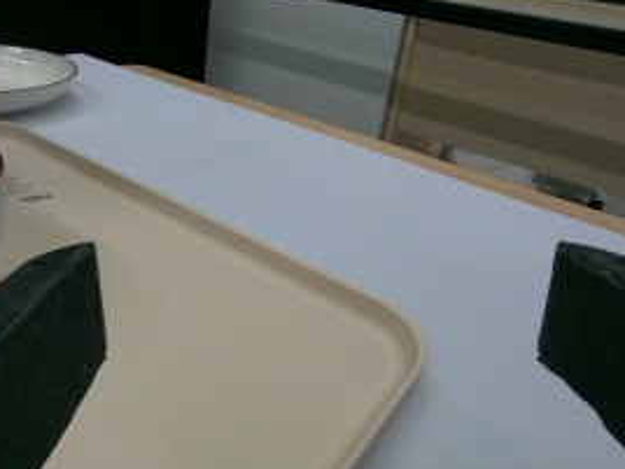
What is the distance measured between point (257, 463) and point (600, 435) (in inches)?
5.48

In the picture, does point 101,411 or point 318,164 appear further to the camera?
point 318,164

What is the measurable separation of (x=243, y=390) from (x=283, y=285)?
7.5 centimetres

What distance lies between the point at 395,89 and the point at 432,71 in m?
0.117

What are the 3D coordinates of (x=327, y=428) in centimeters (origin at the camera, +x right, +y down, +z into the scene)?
(0.5, 7.3, 19.1)

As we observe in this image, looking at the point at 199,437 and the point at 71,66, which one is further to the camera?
the point at 71,66

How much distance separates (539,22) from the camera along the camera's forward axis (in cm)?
96.5

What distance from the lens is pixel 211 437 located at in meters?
0.179

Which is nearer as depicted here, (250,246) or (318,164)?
(250,246)

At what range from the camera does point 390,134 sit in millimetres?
1541

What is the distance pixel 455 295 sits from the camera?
0.934 feet

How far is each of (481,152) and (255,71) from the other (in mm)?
787

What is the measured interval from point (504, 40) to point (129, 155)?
1.185m

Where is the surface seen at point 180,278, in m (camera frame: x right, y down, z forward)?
(-0.068, 0.023, 0.258)

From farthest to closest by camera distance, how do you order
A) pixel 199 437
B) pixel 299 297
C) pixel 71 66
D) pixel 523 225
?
1. pixel 71 66
2. pixel 523 225
3. pixel 299 297
4. pixel 199 437

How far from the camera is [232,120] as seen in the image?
501mm

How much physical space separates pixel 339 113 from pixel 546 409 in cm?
146.6

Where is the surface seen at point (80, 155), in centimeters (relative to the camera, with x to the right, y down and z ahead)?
(-16.3, -5.6, 34.5)

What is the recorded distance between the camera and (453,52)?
1.375 meters

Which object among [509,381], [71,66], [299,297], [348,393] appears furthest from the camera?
[71,66]

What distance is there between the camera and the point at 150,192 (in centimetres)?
31.3

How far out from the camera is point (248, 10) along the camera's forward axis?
5.379 ft

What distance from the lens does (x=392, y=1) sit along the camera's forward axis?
1.074 meters
